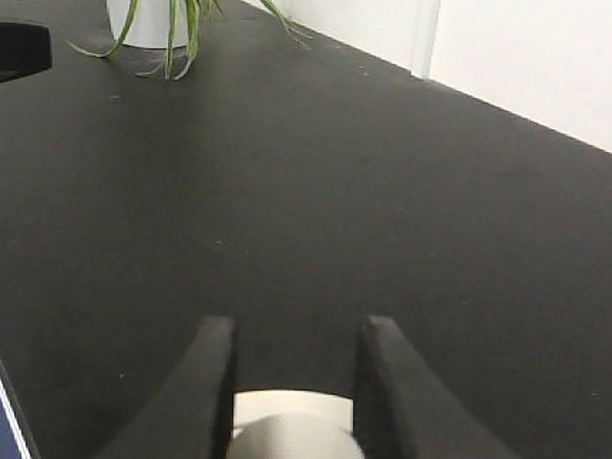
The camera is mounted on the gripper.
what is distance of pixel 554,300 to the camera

It's 581mm away.

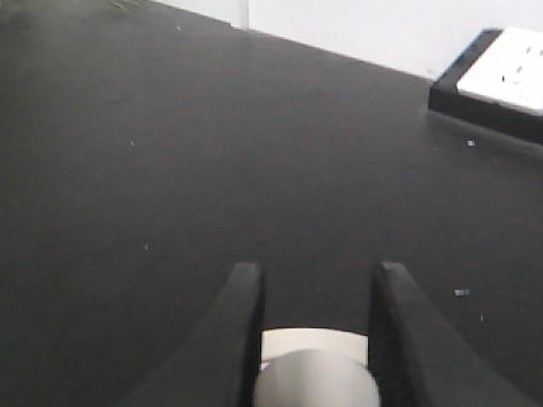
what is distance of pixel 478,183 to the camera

It's 429mm away.

